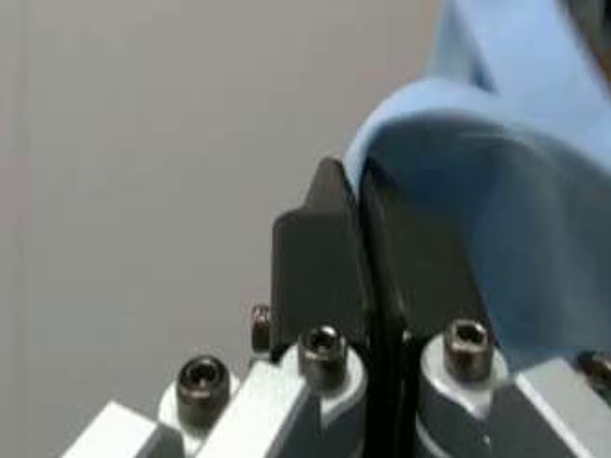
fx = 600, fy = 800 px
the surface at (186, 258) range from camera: 27 in.
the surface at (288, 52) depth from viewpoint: 30 in.
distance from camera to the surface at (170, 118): 28 in.
